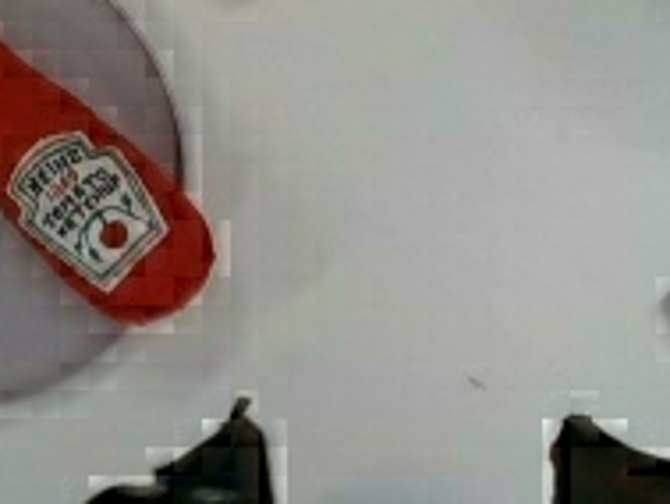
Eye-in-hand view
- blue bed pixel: blue bed not visible
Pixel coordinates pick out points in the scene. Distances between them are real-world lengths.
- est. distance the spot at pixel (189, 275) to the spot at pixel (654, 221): 24.9 cm
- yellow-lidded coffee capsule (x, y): not found
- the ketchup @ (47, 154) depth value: 48.8 cm
